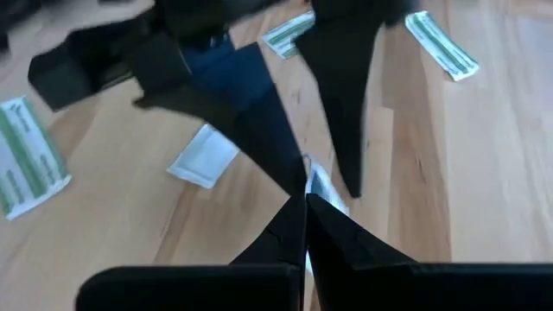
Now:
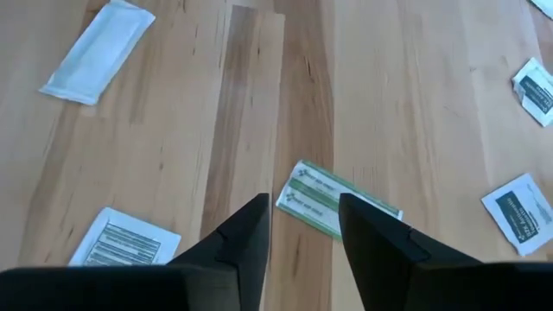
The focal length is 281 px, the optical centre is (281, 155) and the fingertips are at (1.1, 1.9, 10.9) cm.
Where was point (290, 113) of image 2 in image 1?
[401, 215]
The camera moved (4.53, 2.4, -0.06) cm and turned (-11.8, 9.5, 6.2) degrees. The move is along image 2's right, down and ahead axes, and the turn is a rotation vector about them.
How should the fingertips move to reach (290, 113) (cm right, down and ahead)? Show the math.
In image 1: (401, 215)
Lens distortion: small
With the camera's turn undone = (401, 215) rotated by (11.8, -9.5, -6.2) degrees = (350, 145)
Parallax in x = 350 - 290 = 60 px
Pixels from centre = 350 - 281 = 69 px
Depth = (focal length · move right - pixels from centre · move ahead) / parallax = (281 · 4.53 - 69 · (-0.06)) / 60 = (1272.93 - (-4.14)) / 60 = 1277.07 / 60 = 21.3 cm
Right of the camera = (x - centre x) · depth / focal length = (290 - 281) · 21.3 / 281 = 0.7 cm
Down from the camera = (y - centre y) · depth / focal length = (113 - 155) · 21.3 / 281 = -3.2 cm
From the fingertips = (right, down, depth) - fingertips = (0.7, -3.2, 21.3) - (1.1, 1.9, 10.9) = (-0.4, -5.1, 10.4) cm
Between the fingers? no
